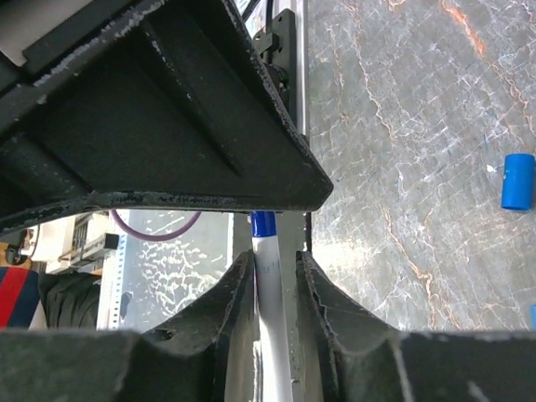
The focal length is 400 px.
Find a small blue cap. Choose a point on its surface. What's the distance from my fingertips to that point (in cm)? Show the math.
Where the fingertips would meet: pixel (275, 258), depth ≈ 15.0 cm
Small blue cap: pixel (518, 161), depth ≈ 22.5 cm
Ahead = object depth - fingertip depth = 22.5 - 15.0 = 7.5 cm
Right of the fingertips ≈ 13.6 cm
Down from the fingertips ≈ -4.6 cm
Total distance = √(ahead² + right² + down²) = √(7.5² + 13.6² + (-4.6)²) = 16.2 cm
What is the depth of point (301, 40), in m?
0.426
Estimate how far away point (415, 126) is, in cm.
29.8
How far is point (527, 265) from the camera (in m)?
0.226
